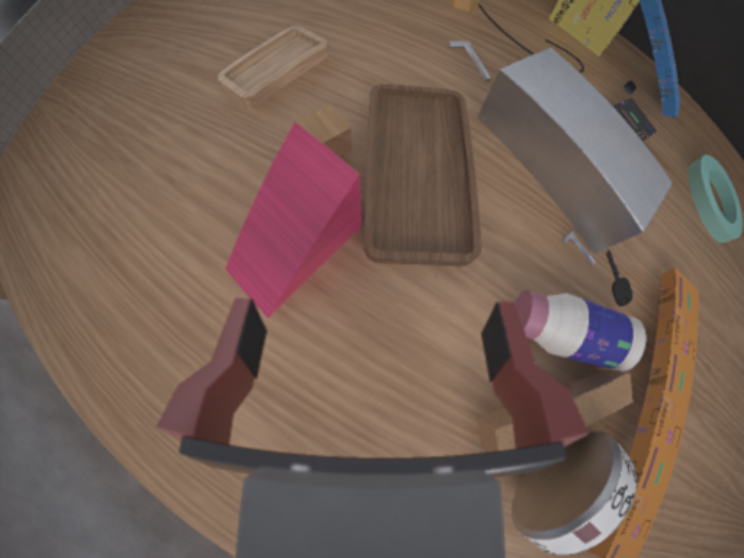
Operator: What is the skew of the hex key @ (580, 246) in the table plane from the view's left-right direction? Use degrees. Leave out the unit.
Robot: 49
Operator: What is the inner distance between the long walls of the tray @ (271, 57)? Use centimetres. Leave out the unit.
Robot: 4
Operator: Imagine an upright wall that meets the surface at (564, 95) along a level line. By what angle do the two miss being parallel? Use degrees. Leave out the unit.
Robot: 90
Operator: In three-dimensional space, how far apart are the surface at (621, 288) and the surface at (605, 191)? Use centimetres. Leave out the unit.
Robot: 9
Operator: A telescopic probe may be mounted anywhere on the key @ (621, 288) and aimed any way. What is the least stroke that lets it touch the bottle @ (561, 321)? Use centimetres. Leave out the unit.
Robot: 2
